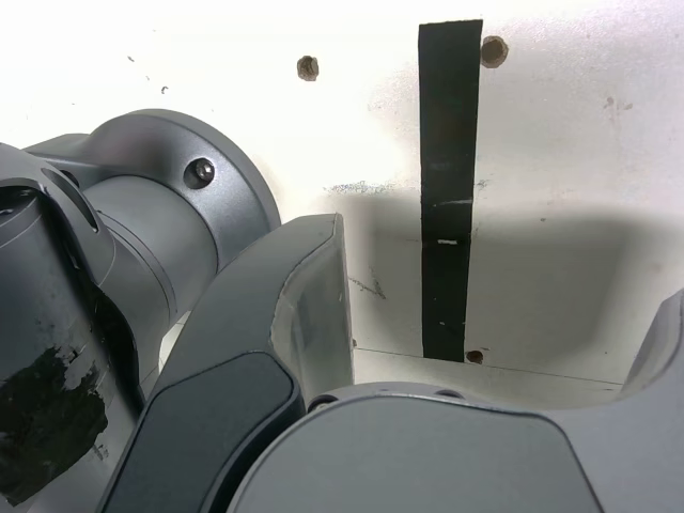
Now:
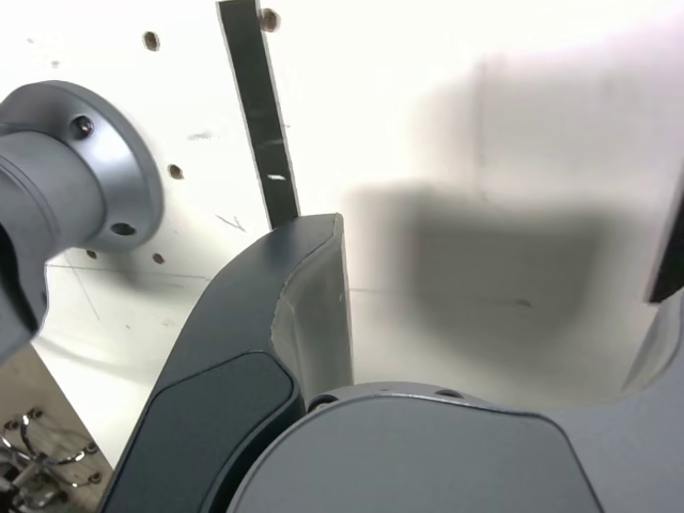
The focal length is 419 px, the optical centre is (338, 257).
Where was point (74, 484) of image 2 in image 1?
hidden
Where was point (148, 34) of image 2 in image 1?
[305, 60]
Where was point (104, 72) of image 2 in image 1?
[231, 103]
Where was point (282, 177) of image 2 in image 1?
[456, 242]
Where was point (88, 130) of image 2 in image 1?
[207, 177]
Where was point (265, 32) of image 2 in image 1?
[482, 67]
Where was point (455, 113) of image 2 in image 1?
out of view
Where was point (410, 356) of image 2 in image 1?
hidden
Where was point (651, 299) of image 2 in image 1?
out of view
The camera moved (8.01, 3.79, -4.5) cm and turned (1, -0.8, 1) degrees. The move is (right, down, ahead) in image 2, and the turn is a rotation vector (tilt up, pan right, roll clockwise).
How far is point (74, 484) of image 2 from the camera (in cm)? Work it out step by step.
Match in image 1: hidden, so can't triangulate
Estimated depth ≈ 239.9 cm
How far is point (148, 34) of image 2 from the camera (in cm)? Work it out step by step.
Match in image 1: (305, 60)
Lens distortion: small
With the camera's turn undone = (305, 60) rotated by (-1, 0.8, -1) degrees = (308, 70)
Disparity in x = 308 − 148 = 160 px
Pixels from centre = 308 − 338 = -30 px
Depth = (focal length × move right − pixels from centre × move ahead) / disparity = (419 × 8.01 − (-30) × (-4.5)) / 160 = (3356.19 − 135) / 160 = 3221.19 / 160 = 20.1 cm
